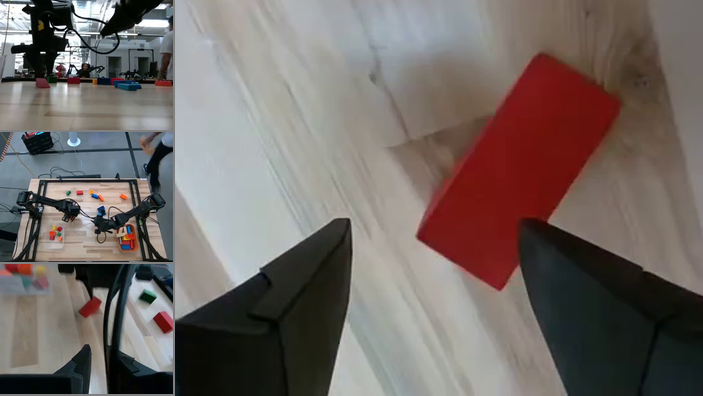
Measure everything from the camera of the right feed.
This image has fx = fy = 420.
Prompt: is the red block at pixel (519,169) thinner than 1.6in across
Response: yes

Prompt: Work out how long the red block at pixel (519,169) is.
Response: about 2.5in

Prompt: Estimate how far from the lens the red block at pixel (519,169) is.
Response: about 4.6in

